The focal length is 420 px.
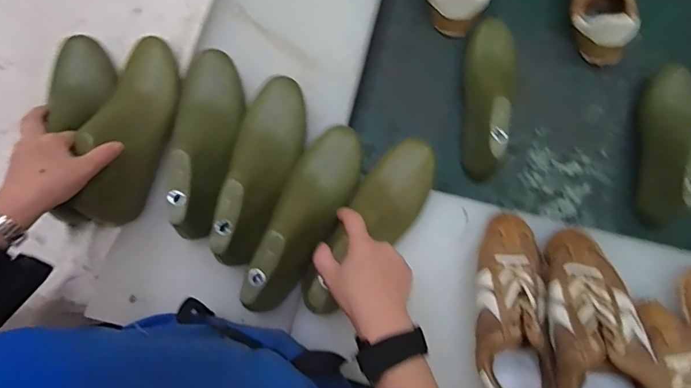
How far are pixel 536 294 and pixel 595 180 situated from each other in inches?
9.22

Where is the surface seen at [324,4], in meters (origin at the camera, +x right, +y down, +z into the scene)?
(-0.028, -0.266, 0.579)

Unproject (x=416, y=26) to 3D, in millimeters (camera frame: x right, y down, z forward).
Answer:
(112, -267, 655)

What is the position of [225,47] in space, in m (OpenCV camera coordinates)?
(-0.162, -0.201, 0.571)

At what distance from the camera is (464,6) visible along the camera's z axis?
608 millimetres

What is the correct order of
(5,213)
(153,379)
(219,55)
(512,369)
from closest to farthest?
(153,379) → (5,213) → (512,369) → (219,55)

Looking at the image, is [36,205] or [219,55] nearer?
[36,205]

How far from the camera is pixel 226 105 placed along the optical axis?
0.534 m

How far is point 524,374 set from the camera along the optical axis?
0.498 metres

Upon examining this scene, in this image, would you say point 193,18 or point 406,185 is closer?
point 406,185

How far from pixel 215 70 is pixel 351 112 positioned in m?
0.192

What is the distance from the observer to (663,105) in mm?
577

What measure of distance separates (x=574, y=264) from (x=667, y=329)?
0.134m

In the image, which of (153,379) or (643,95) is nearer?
(153,379)

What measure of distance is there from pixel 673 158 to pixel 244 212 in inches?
21.48

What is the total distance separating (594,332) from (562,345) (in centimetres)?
3.3

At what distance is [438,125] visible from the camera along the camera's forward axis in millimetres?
636

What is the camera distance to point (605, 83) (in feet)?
2.069

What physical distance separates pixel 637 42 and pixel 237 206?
0.641 metres

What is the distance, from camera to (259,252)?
452 millimetres

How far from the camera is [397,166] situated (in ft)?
1.702

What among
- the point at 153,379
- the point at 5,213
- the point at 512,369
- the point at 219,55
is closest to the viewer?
the point at 153,379

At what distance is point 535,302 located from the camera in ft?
1.549
